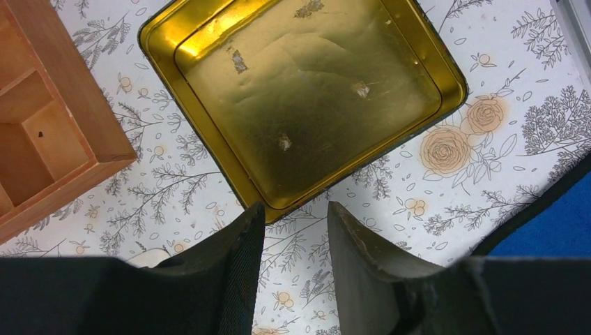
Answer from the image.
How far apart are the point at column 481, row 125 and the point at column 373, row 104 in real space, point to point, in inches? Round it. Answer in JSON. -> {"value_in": 3}
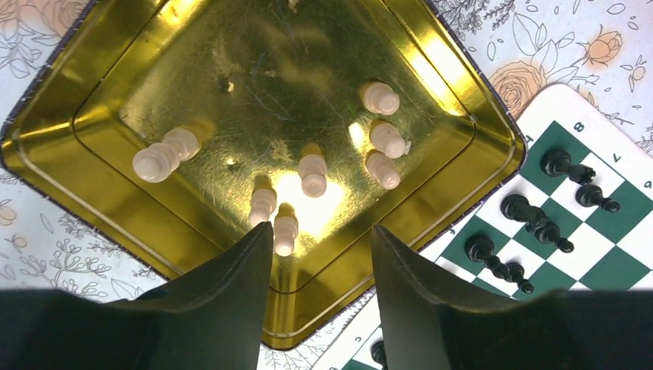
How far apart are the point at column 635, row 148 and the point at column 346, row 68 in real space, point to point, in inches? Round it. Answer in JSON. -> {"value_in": 8}
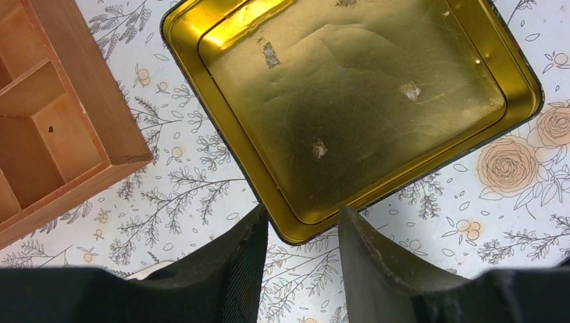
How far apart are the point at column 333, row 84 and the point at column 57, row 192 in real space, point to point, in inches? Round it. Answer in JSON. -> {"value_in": 8}
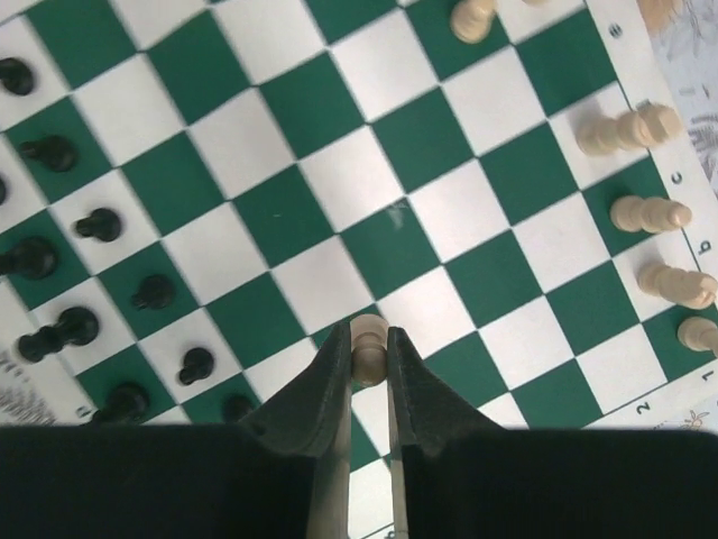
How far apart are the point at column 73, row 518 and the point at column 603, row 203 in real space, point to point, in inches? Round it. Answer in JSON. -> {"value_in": 9}
